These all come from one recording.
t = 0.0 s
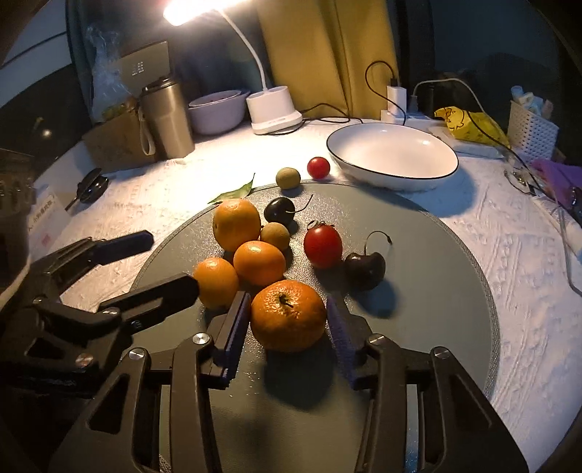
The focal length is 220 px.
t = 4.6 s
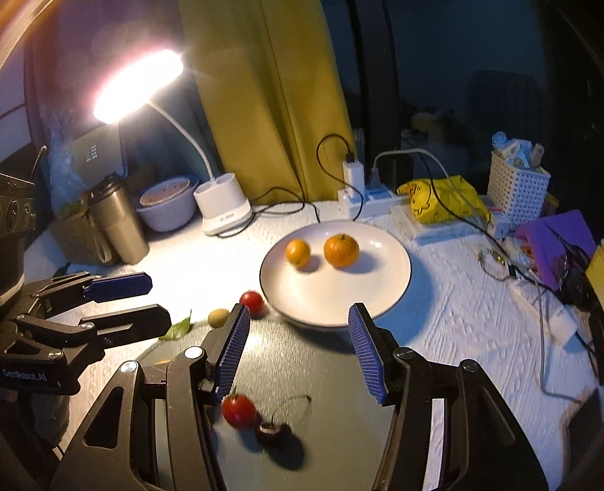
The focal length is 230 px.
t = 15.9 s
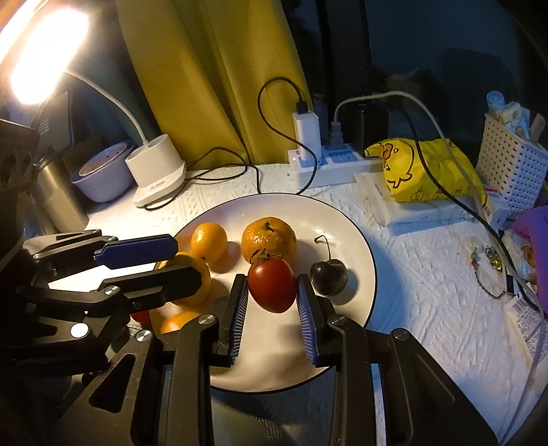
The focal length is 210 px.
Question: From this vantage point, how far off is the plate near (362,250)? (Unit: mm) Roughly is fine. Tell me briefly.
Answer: It's 146mm away.

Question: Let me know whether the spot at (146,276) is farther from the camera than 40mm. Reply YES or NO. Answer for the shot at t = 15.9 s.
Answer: YES.

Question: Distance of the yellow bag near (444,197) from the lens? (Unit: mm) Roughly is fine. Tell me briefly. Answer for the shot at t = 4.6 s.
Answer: I'd say 281mm.

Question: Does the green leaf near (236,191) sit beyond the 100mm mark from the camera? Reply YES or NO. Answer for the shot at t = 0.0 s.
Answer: YES.

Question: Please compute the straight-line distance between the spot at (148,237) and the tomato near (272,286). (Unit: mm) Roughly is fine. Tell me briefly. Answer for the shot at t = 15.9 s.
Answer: Close to 89mm.

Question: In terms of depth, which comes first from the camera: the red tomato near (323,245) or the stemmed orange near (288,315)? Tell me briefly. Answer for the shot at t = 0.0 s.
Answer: Looks like the stemmed orange.

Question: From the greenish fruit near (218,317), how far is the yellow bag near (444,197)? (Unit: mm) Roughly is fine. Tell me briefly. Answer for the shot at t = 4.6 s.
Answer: roughly 334mm

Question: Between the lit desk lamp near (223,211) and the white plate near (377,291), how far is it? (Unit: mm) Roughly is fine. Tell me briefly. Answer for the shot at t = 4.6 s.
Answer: Straight line: 325mm.

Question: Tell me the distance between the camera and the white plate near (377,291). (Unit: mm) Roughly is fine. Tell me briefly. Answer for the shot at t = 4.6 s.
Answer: It's 251mm away.

